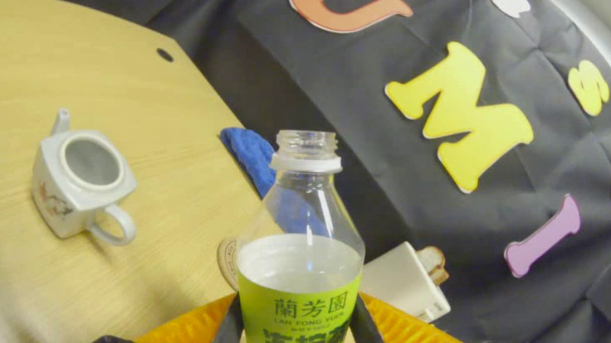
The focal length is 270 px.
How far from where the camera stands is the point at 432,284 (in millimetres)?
406

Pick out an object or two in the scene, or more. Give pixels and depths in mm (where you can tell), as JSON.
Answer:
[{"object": "water bottle", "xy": [300, 272]}, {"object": "teapot", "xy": [80, 182]}, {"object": "toaster", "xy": [406, 282], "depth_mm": 423}]

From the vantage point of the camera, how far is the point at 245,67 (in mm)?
679

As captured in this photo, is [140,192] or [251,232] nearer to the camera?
[251,232]

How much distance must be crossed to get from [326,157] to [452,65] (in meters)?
0.692

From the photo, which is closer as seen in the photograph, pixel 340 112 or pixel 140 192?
pixel 140 192

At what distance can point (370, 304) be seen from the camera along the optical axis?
11.9 cm

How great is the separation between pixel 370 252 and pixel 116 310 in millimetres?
587

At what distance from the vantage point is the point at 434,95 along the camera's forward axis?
0.601 metres

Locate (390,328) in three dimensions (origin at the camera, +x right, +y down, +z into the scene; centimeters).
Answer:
(3.8, 7.7, 9.3)

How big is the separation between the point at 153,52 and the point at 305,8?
454 mm

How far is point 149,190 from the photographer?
26.2 cm

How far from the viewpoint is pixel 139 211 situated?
0.737 feet

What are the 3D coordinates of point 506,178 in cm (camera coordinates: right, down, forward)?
(52.7, 1.5, 55.4)

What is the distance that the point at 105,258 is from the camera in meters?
0.155

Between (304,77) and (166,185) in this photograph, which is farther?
(304,77)

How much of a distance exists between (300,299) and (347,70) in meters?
0.653

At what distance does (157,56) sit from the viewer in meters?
0.532
